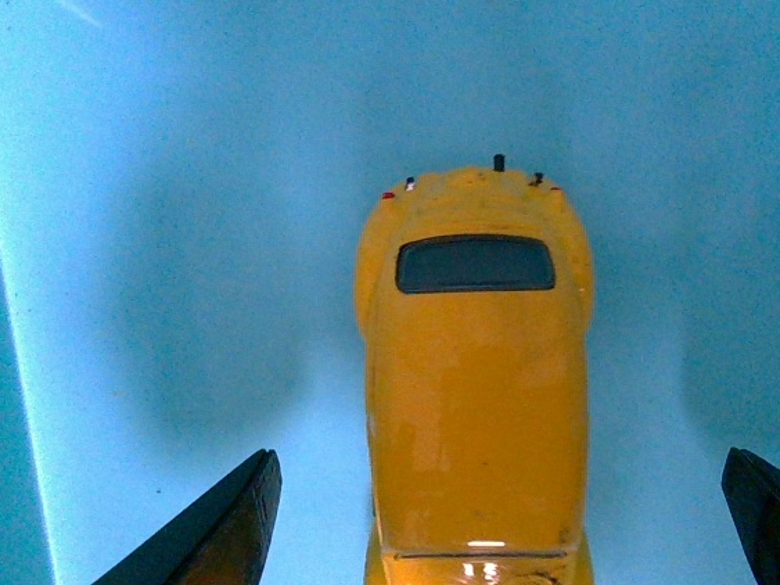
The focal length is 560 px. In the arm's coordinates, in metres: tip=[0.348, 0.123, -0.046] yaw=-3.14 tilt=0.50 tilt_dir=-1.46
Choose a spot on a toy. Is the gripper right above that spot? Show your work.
Toy: at (474, 412)
Going straight down, the gripper lands at: (491, 454)
Offset right in the image: about -0.003 m
Offset up in the image: about 0.011 m
Image right, in the arm's axes = (cos(yaw), sin(yaw)) = (cos(-3.14), sin(-3.14)) = (-1.000, -0.002)
Image up, in the arm's axes = (-sin(yaw), cos(yaw)) = (0.002, -1.000)
Move = offset right * image right + offset up * image up = -0.003 * (-1.000, -0.002) + 0.011 * (0.002, -1.000) = (0.003, -0.011) m
Target = tip + move = (0.348, 0.123) + (0.003, -0.011) = (0.351, 0.112) m
Length of the move = sqrt(0.003^2 + (-0.011)^2) = 0.011 m
Lined up (within 0.02 m)? 0.011 < 0.02, so yes
